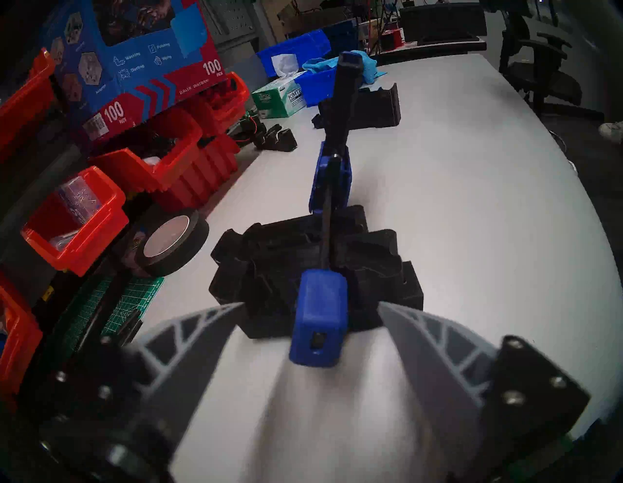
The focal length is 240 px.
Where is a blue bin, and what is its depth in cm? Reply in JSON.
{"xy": [310, 46], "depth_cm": 55.2}
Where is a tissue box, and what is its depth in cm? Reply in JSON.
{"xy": [128, 57], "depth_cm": 18.8}
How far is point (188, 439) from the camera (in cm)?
14.9
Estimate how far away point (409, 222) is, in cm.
22.0
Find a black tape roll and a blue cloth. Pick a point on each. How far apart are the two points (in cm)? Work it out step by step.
Black tape roll: at (171, 245), depth ~ 29.2 cm
Blue cloth: at (314, 64), depth ~ 55.9 cm
Gap across the image ~ 49.9 cm
Depth gap = 55.9 - 29.2 = 26.7 cm
Total distance = sqrt(gap across the image**2 + depth gap**2) = sqrt(49.9**2 + 26.7**2) = 56.6 cm
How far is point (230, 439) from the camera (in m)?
0.143
